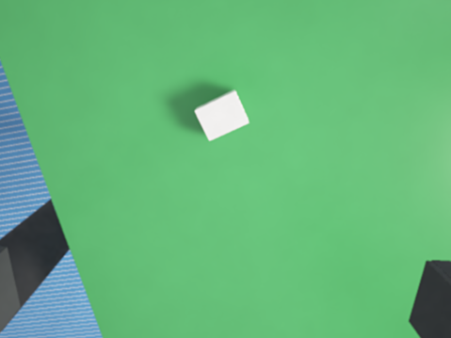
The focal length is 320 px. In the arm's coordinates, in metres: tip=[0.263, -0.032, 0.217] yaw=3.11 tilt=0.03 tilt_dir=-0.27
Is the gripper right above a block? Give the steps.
Block: at (221, 115)
Spot straight below the gripper: (224, 120)
Gap right in the image: about -0.002 m
Gap up in the image: about 0.005 m
Image right, in the arm's axes = (cos(yaw), sin(yaw)) = (cos(3.11), sin(3.11)) = (-1.000, 0.032)
Image up, in the arm's axes = (-sin(yaw), cos(yaw)) = (-0.032, -1.000)
Move = gap right * image right + gap up * image up = -0.002 * (-1.000, 0.032) + 0.005 * (-0.032, -1.000) = (0.002, -0.005) m
Goal = tip + move = (0.263, -0.032) + (0.002, -0.005) = (0.265, -0.037) m
Length of the move = sqrt(0.002^2 + (-0.005)^2) = 0.005 m
Lined up (within 0.02 m)? 0.005 < 0.02, so yes
